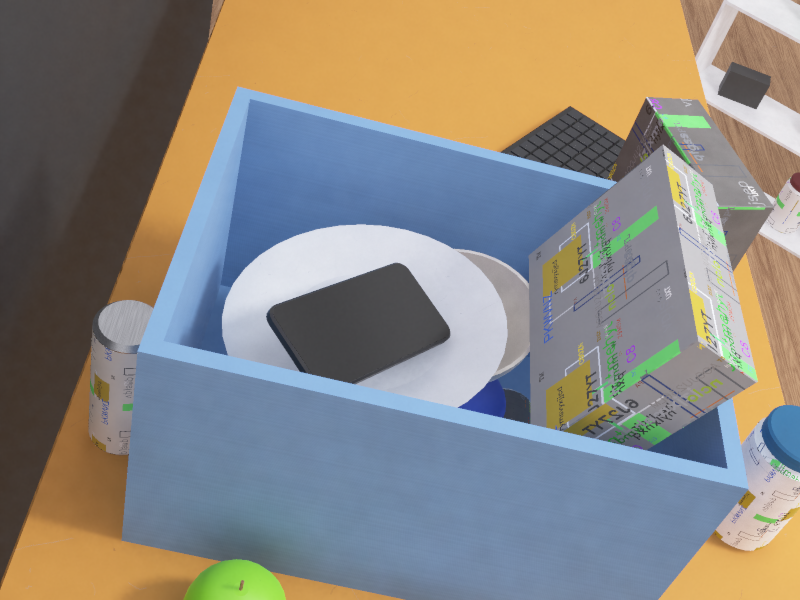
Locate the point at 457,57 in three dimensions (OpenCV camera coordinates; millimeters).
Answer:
(77, -325, 1392)

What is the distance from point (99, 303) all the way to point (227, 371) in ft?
2.80

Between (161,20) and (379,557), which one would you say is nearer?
(379,557)

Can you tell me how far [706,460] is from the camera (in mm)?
719

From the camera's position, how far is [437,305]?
2.732ft

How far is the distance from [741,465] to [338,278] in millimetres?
344

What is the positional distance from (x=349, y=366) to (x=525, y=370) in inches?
12.99

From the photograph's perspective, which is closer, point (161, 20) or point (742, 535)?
point (742, 535)

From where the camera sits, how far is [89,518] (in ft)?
2.61

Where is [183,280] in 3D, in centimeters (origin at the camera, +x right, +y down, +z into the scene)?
(-14.3, -1.3, 68.8)

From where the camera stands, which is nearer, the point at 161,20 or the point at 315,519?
the point at 315,519

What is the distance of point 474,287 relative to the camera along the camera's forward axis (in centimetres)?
83.6

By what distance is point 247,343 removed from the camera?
78.0 cm

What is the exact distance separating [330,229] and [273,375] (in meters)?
0.25

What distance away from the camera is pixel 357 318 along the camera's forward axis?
29.61 inches

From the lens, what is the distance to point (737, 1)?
7.905 ft

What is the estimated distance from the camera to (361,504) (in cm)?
72.7
